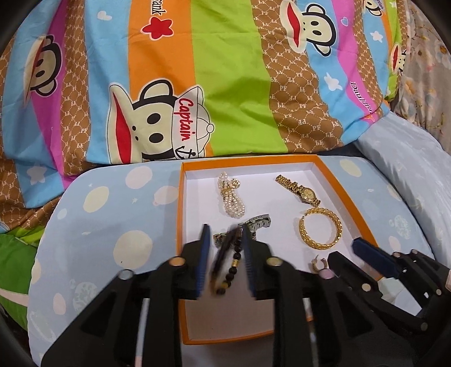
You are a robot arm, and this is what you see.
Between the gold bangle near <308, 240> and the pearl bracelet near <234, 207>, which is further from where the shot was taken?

the pearl bracelet

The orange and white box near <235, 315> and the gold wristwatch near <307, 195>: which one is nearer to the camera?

the orange and white box

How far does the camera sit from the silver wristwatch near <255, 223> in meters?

0.184 m

